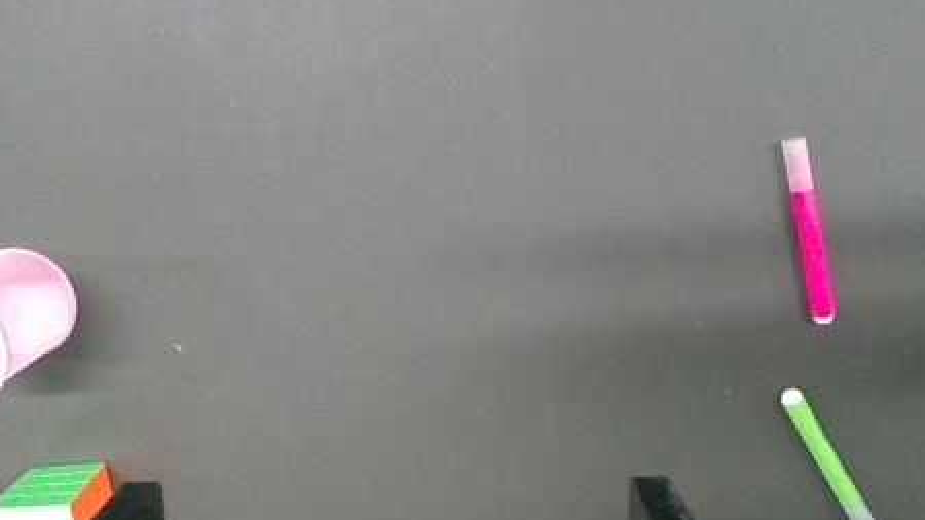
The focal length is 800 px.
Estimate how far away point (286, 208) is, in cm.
55.3
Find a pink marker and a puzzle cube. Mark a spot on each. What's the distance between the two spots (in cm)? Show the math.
Pink marker: pixel (821, 299), depth ≈ 54.5 cm
Puzzle cube: pixel (35, 518), depth ≈ 54.6 cm
Offset in the image plane ≈ 56.2 cm
Depth offset = 54.6 − 54.5 = 0.1 cm
Distance = √(offset in the image plane² + depth offset²) = √(56.2² + 0.1²) = 56.2 cm
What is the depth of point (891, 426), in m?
0.572
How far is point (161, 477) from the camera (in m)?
0.601
